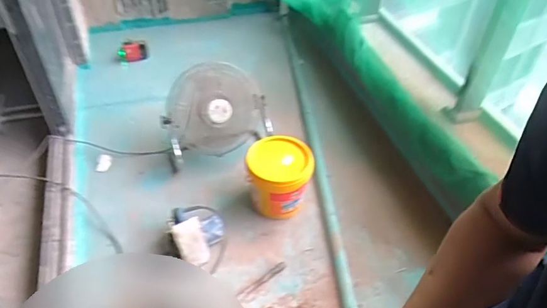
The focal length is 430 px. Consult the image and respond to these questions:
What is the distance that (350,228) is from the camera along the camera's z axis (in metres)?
1.707

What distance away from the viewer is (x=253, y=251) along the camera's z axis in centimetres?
157.1

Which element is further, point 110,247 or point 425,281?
point 110,247

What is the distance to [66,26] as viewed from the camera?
205.6 cm

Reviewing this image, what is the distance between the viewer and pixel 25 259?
1.467 metres

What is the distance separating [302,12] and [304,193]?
4.614ft

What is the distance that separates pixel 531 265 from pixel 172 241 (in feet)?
3.977

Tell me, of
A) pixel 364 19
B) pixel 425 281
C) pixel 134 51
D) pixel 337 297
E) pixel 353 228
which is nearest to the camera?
pixel 425 281

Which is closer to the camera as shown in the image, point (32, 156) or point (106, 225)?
point (106, 225)

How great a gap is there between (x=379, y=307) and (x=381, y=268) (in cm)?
17.0

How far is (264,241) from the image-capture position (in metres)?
1.611

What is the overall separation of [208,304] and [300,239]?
1.379 ft

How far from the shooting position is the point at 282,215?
170.5 centimetres

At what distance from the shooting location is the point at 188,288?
1430mm

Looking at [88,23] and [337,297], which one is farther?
[88,23]

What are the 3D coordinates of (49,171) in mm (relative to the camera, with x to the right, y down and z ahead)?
(-902, 72, 1723)

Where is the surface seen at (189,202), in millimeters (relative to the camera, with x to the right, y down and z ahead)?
(-366, 212, 1860)

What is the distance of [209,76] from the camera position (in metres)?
1.861

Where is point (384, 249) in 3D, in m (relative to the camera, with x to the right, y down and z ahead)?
(0.434, 0.375, 1.670)

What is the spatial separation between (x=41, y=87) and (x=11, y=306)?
0.812 metres

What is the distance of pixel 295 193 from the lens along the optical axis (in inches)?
63.57

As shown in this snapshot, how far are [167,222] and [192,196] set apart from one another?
392 millimetres

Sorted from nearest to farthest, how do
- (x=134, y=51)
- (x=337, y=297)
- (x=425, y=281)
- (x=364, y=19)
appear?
(x=425, y=281)
(x=337, y=297)
(x=134, y=51)
(x=364, y=19)
